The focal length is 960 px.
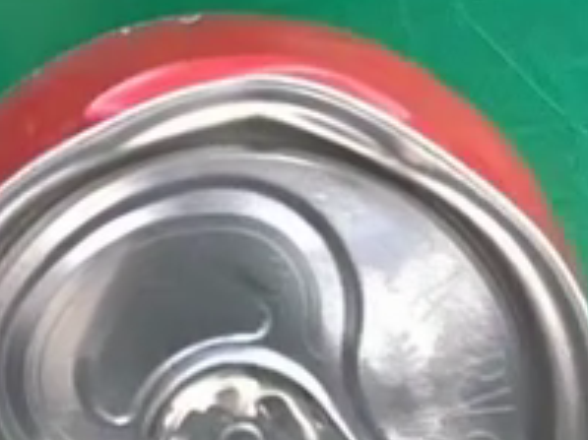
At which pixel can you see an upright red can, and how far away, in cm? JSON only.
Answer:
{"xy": [240, 420], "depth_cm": 8.6}

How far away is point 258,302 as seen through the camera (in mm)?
85

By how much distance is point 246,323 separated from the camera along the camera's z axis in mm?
85

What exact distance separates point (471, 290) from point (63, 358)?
0.116 ft

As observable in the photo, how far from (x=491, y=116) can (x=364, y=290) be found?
4.82 inches

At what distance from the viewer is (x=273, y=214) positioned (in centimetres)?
8.3

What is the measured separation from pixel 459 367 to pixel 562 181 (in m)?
0.124

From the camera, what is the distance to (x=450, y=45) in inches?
7.75

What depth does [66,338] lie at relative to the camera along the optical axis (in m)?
0.082

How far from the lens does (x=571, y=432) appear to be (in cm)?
9.0

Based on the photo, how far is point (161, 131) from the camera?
0.078 m

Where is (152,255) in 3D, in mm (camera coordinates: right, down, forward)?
(-12, 3, 82)

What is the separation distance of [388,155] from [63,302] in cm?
3.0

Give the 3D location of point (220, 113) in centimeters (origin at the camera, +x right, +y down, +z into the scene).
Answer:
(-0.6, -0.9, 7.8)

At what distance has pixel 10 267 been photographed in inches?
3.10
